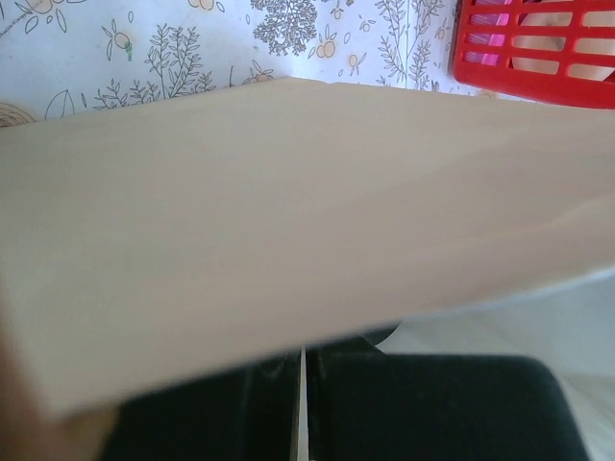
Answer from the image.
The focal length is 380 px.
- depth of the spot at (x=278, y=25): 26.5 cm
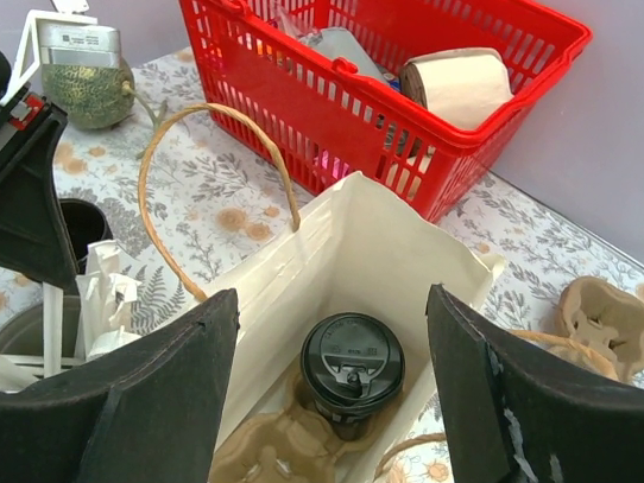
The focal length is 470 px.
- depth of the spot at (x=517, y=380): 7.7 cm
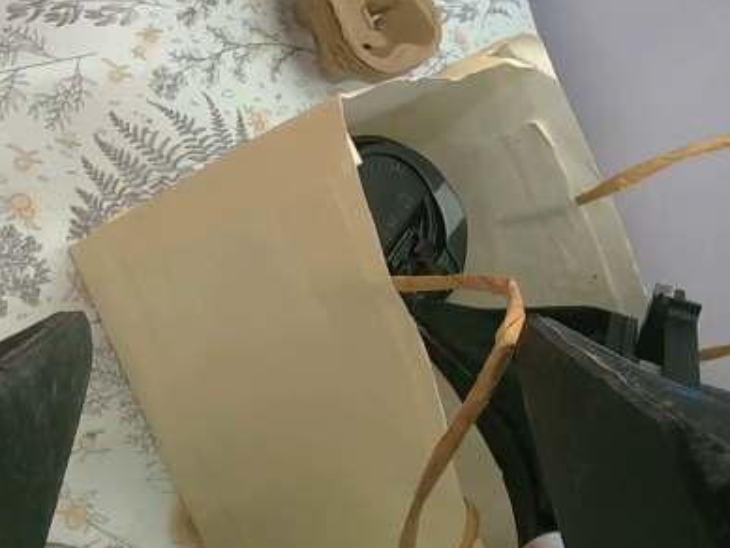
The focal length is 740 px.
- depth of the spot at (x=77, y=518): 41.3 cm
